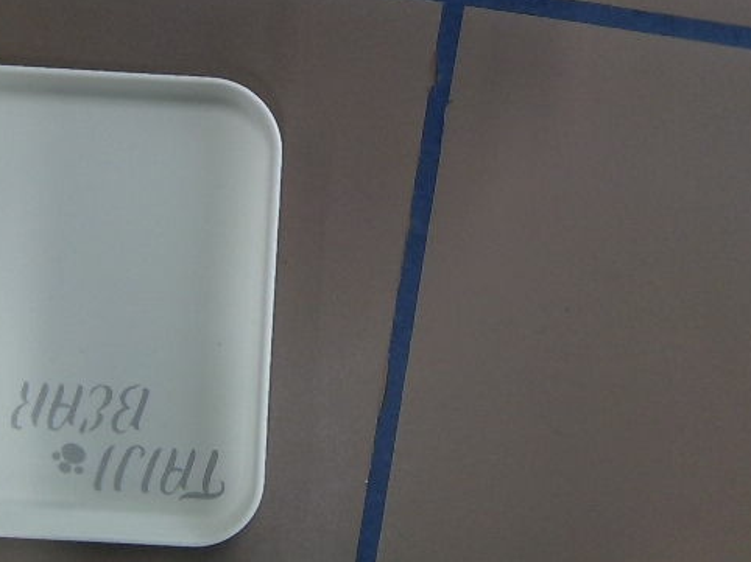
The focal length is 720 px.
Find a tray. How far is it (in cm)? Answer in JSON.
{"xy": [53, 238], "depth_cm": 34.5}
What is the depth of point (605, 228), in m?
0.352
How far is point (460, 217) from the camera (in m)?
0.350
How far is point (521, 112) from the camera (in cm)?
34.7
